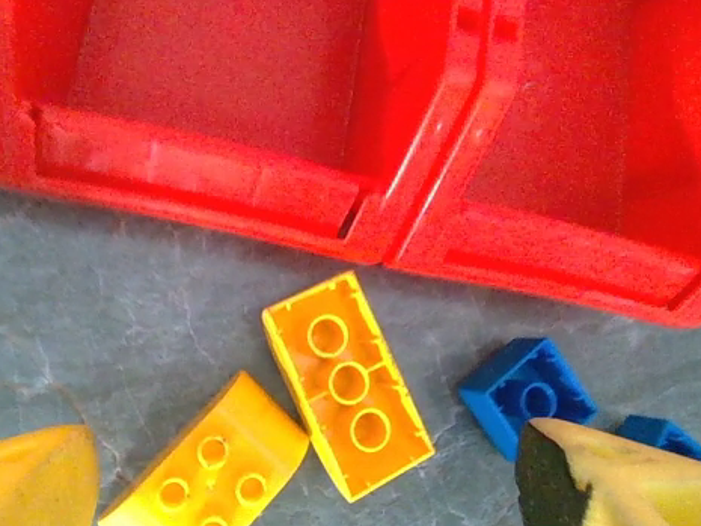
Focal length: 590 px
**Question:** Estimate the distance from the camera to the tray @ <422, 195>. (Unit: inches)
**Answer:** 6.8 inches or so.

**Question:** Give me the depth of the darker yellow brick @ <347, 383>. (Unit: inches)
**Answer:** 7.5 inches or so.

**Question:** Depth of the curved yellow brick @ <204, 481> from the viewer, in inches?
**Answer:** Around 6.8 inches.

